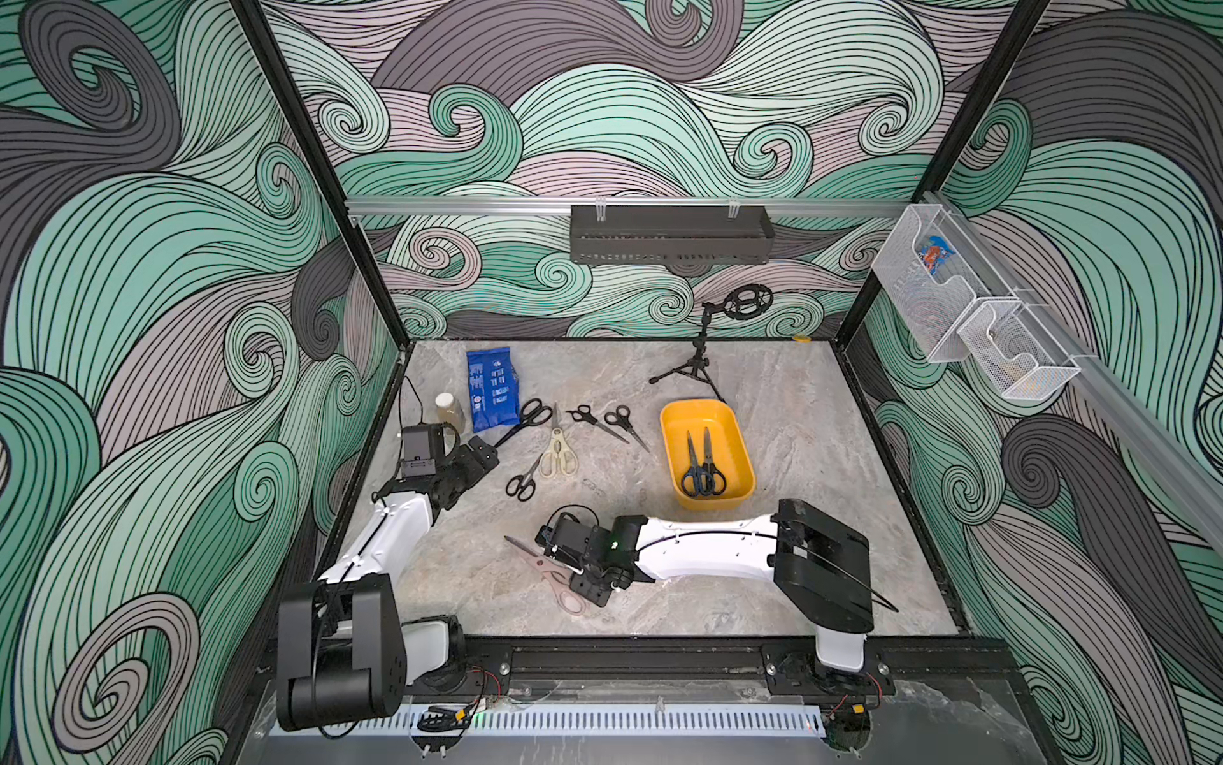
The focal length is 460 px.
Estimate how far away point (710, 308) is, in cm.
97.2
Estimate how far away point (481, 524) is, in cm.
91.4
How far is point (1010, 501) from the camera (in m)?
0.772
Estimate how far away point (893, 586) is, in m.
0.837
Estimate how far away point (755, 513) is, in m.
0.929
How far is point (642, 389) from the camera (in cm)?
113.6
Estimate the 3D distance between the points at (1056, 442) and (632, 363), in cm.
79.1
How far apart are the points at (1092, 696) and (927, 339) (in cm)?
55.7
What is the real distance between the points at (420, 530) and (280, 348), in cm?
46.7
